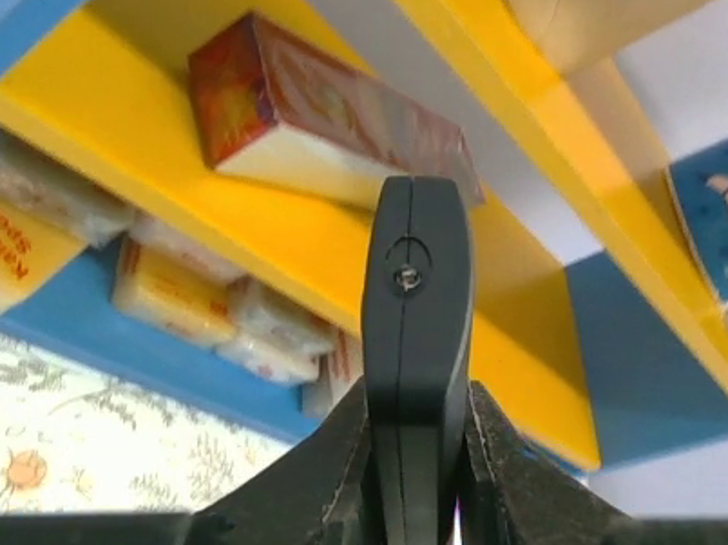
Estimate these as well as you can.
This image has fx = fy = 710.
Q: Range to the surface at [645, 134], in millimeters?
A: Relative to the camera, the surface at [645, 134] sits at a depth of 473 mm.
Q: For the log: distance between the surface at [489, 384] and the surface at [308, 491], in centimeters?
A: The surface at [489, 384] and the surface at [308, 491] sit about 37.0 cm from each other.
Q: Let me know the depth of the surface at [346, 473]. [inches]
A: The camera is separated from the surface at [346, 473] by 3.6 in.
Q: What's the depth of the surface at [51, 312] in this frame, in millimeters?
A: The camera is separated from the surface at [51, 312] by 377 mm.
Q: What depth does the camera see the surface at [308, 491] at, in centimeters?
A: The camera is separated from the surface at [308, 491] by 8.6 cm.
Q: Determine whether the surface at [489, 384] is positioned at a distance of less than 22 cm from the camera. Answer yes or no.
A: no
